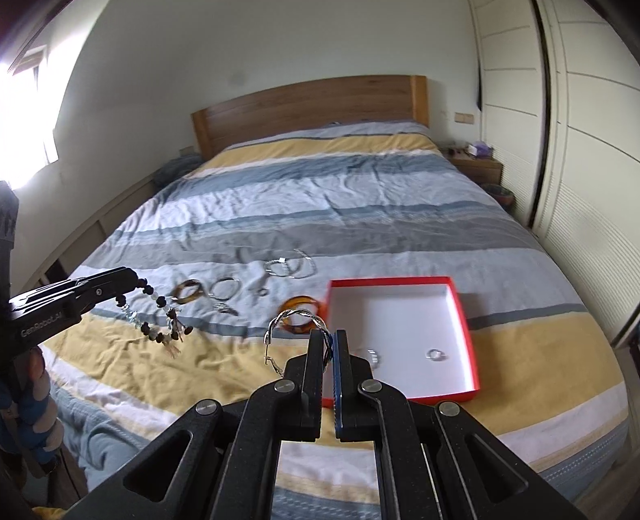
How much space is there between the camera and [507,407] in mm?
214

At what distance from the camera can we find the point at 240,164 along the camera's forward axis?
1.431m

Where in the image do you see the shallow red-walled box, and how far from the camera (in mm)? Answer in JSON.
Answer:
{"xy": [459, 318], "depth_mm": 322}

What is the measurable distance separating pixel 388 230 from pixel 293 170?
2.335 ft

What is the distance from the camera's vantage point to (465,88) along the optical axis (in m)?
1.372

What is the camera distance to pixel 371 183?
2.897ft

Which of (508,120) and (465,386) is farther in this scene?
(508,120)

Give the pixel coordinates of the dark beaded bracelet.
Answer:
[159, 317]

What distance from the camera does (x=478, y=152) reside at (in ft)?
4.728

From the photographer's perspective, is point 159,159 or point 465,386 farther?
point 159,159

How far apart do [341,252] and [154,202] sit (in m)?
1.187

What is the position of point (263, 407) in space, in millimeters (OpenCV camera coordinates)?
(-18, 45, 66)

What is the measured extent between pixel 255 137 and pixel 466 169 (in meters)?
1.578

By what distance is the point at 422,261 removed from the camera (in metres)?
0.471

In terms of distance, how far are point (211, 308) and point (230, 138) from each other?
179.4 centimetres

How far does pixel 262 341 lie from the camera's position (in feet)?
1.254

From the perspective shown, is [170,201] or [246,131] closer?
[170,201]

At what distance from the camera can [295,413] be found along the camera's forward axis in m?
0.069

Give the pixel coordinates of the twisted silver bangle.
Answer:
(298,325)

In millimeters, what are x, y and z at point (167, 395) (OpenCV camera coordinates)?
(-244, 210, 299)
